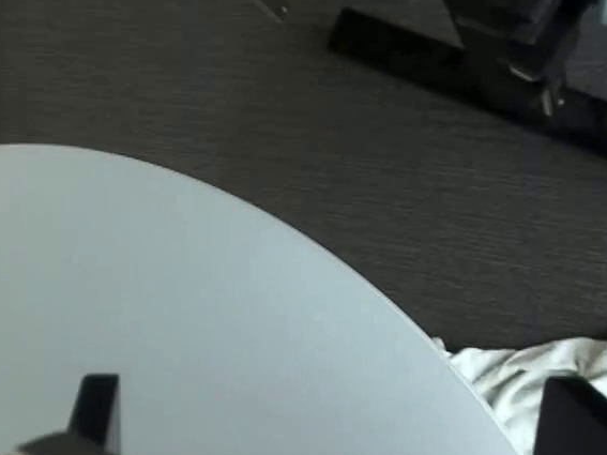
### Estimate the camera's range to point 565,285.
~1189 mm

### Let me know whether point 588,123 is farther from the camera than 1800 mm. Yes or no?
no

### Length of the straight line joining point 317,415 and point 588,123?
~805 mm

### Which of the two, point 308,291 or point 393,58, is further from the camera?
point 393,58

